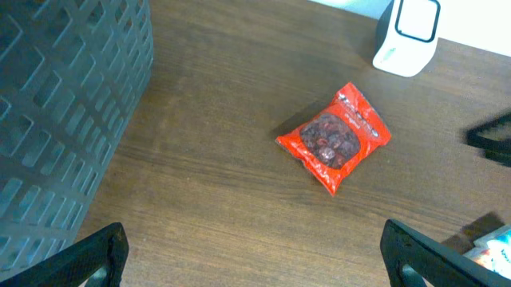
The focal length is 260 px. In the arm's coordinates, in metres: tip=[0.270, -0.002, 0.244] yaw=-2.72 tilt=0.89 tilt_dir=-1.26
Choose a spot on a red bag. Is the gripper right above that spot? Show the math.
Red bag: pixel (332, 142)
Going straight down, the gripper lands at: (224, 253)
Offset right in the image ~ 0.147 m
Offset up in the image ~ 0.153 m
Image right, in the arm's axes = (cos(yaw), sin(yaw)) = (cos(-2.72), sin(-2.72)) = (-0.912, -0.409)
Image up, in the arm's axes = (-sin(yaw), cos(yaw)) = (0.409, -0.912)
Move = offset right * image right + offset up * image up = 0.147 * (-0.912, -0.409) + 0.153 * (0.409, -0.912) = (-0.071, -0.200) m
Target = tip + move = (0.270, -0.002) + (-0.071, -0.200) = (0.199, -0.202) m
Length of the move = sqrt((-0.071)**2 + (-0.200)**2) = 0.212 m
Lined up (within 0.02 m)? 0.212 >= 0.02, so no
